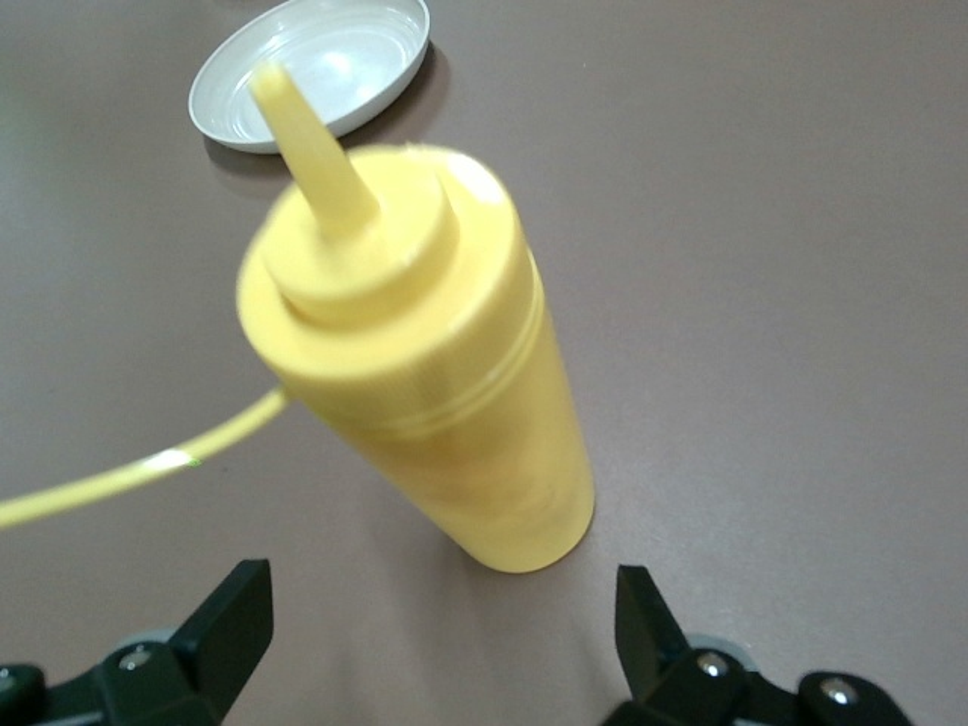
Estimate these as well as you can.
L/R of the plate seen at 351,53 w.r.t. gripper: Left
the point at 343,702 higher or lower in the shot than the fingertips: Lower
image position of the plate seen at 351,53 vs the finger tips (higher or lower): Higher
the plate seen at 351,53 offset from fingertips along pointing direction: 336 millimeters
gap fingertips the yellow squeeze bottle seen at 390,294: 95 millimeters
